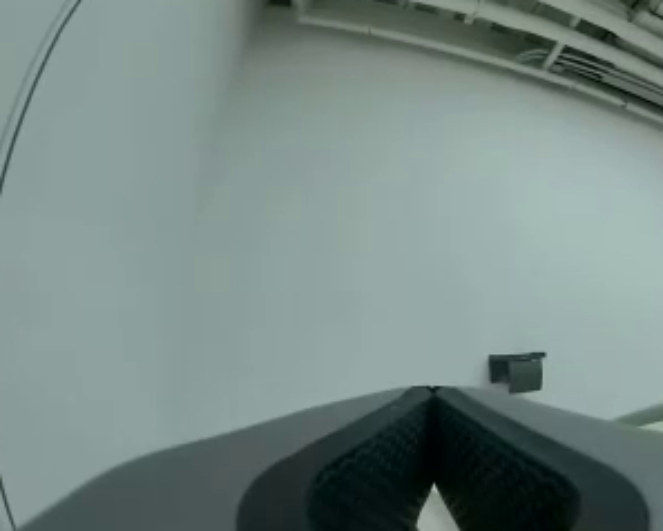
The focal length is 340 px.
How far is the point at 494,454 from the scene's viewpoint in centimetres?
7.5

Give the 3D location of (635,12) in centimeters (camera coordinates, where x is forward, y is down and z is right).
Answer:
(95.4, -131.2, 146.1)

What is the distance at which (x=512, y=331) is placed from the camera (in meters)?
1.08

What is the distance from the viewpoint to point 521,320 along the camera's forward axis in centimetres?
109.6

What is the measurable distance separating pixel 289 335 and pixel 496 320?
70.4 cm

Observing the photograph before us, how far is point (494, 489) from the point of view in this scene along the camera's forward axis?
75 mm

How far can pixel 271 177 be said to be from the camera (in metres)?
1.21

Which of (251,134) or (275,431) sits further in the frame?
(251,134)

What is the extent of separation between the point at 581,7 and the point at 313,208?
4.854 feet

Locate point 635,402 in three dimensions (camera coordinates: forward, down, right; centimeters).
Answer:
(99.9, 63.8, 119.9)

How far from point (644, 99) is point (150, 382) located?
2.88 metres

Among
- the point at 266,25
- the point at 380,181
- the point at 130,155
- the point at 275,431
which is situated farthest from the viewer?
the point at 266,25

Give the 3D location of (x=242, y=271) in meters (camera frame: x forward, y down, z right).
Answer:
(1.125, 0.020, -0.286)

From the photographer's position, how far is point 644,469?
0.04 meters

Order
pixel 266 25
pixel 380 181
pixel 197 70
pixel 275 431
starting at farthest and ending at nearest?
pixel 266 25 > pixel 380 181 > pixel 197 70 > pixel 275 431

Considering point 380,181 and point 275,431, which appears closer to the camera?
point 275,431

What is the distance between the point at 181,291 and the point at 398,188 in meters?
0.81

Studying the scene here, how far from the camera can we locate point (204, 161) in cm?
118.0

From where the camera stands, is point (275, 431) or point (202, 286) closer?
point (275, 431)

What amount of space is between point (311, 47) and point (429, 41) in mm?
560

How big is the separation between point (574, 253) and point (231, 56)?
1.63 m

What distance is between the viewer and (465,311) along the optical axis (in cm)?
110.4

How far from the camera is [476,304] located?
1111 millimetres
